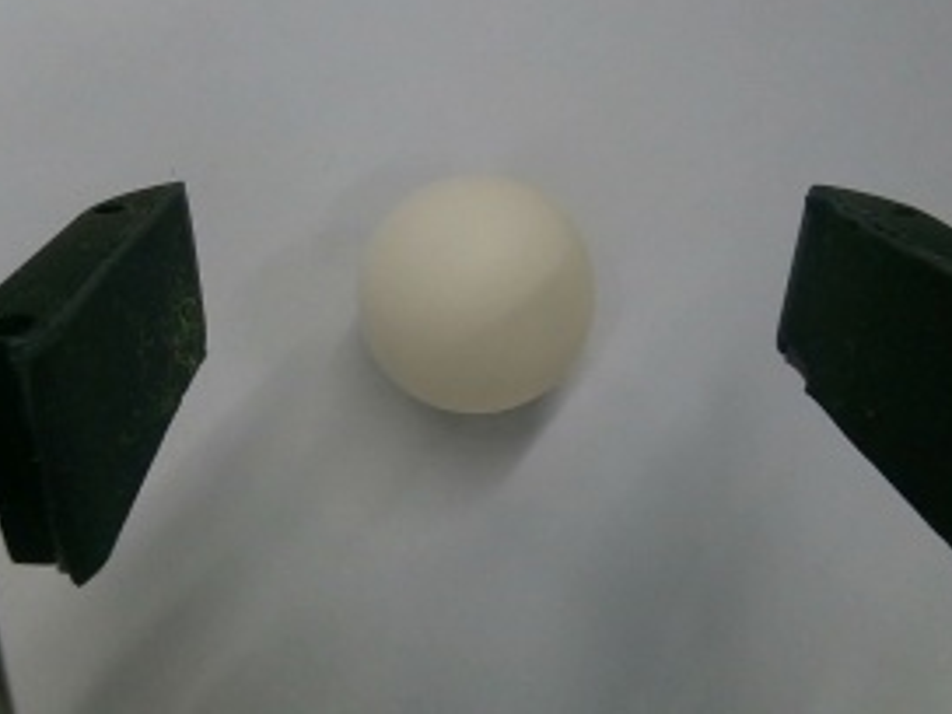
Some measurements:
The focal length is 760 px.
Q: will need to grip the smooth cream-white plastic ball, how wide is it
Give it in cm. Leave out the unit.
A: 3.7
